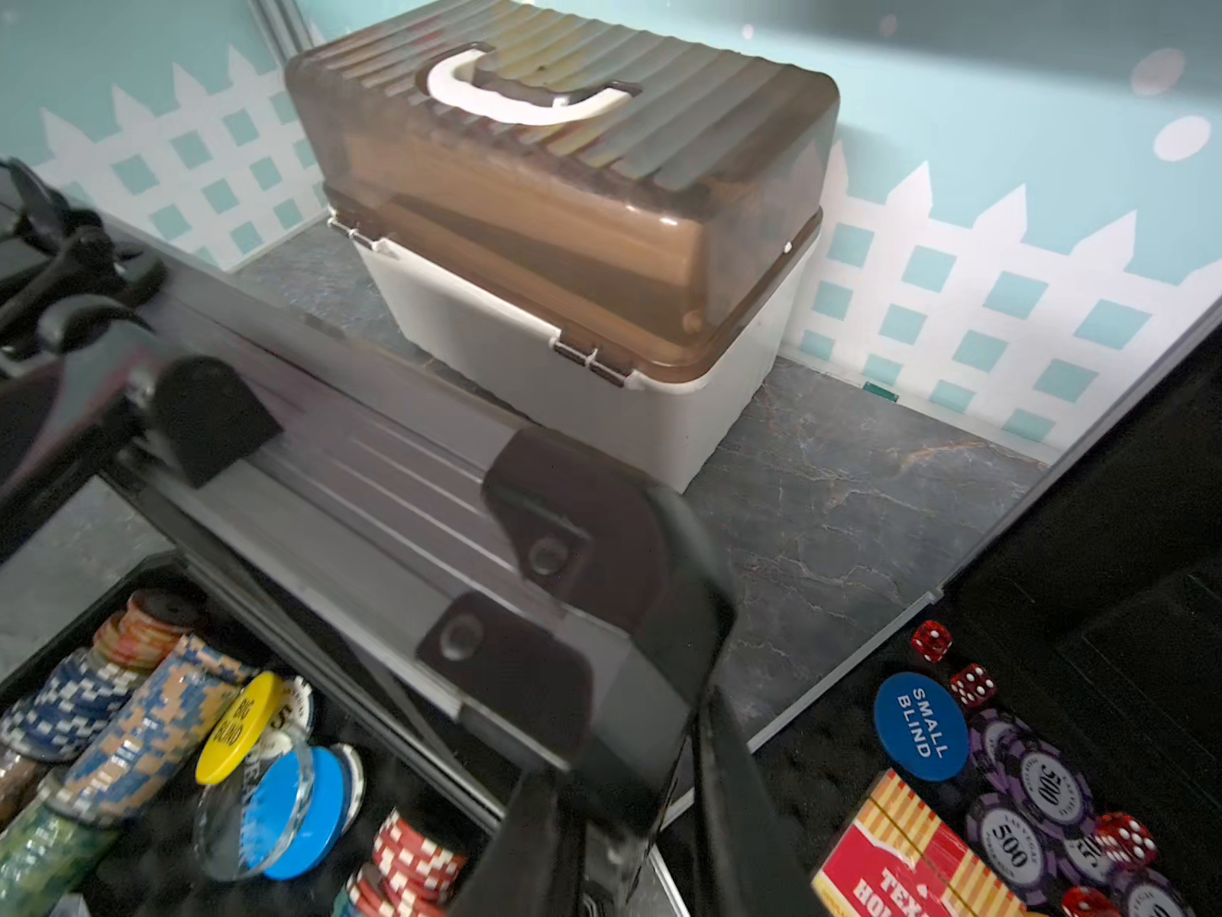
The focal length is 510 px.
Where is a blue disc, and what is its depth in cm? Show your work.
Position in the image: (917, 714)
Edges: (886, 750), (957, 703)
Size in pixels = √((957 - 886)² + (750 - 703)²) = 85 px
Physical size ≈ 4.8 cm
Distance from the camera = focal length · physical size / size in pixels = 510 · 4.8 / 85 = 28.8 cm
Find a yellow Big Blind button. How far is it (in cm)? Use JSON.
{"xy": [240, 727], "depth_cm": 25.9}
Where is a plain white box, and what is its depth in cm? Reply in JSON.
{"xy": [657, 425], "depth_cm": 32.1}
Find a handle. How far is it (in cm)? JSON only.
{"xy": [449, 84], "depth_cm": 29.3}
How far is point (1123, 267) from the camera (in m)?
0.333
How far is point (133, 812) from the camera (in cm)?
24.9
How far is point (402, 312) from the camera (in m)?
0.447
